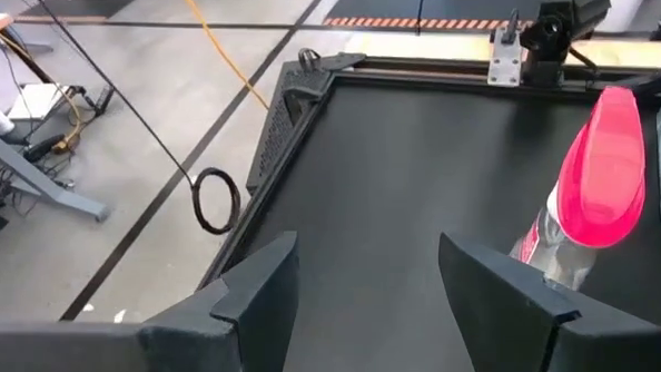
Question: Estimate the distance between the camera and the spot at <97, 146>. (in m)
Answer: 2.27

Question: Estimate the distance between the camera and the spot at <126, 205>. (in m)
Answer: 1.88

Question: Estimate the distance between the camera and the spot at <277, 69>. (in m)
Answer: 2.40

